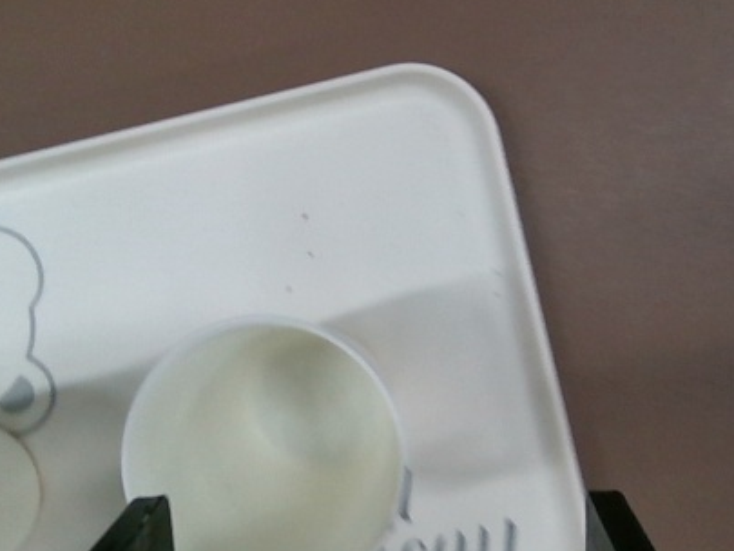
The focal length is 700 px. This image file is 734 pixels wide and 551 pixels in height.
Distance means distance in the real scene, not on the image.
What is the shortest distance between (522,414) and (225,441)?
0.365 ft

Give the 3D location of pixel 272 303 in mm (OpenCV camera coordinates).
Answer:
(-36, 11, 278)

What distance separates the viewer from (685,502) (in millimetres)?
263

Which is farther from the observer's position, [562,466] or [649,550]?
[562,466]

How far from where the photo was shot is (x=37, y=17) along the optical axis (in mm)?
289

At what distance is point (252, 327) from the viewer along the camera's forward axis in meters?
0.275

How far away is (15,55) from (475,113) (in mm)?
186

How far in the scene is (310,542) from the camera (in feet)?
0.786

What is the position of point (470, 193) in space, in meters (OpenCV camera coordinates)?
(0.040, -0.032, 0.267)

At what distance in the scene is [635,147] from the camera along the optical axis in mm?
264

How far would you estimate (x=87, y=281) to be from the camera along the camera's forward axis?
286 mm

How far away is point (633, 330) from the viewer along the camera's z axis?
0.265 metres

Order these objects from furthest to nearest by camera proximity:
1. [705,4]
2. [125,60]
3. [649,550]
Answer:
[125,60] → [705,4] → [649,550]

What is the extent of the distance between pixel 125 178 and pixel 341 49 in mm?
99

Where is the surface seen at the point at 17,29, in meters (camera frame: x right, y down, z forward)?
(-0.140, -0.099, 0.290)

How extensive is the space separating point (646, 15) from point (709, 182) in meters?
0.070

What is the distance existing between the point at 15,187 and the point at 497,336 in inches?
7.84

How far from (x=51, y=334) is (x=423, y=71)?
17.8 cm

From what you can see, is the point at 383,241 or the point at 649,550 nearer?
the point at 649,550

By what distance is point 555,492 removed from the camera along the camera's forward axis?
263mm

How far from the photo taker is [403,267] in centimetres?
27.1

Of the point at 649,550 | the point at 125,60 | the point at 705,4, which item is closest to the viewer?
the point at 649,550
